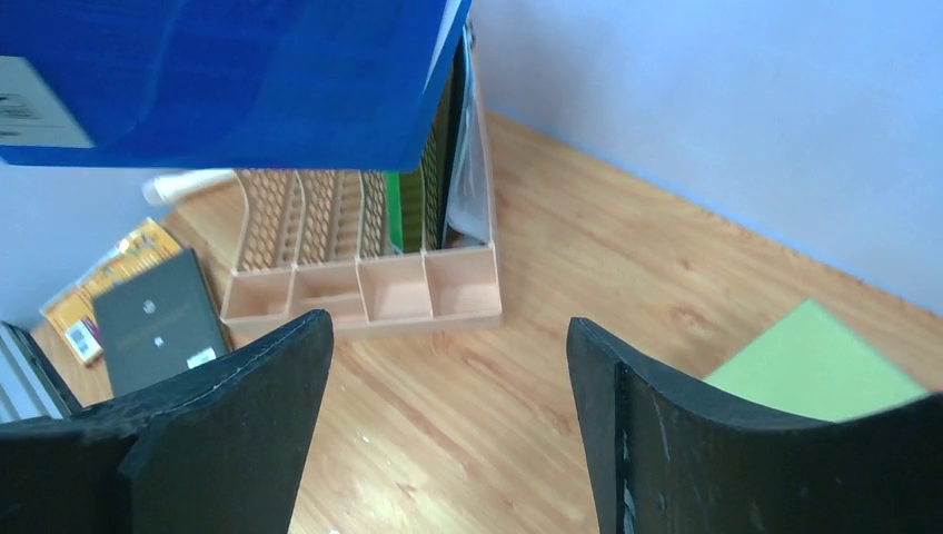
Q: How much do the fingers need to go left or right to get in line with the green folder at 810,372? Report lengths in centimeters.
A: right: 24.7 cm
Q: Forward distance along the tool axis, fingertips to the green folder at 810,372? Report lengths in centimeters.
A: 7.3 cm
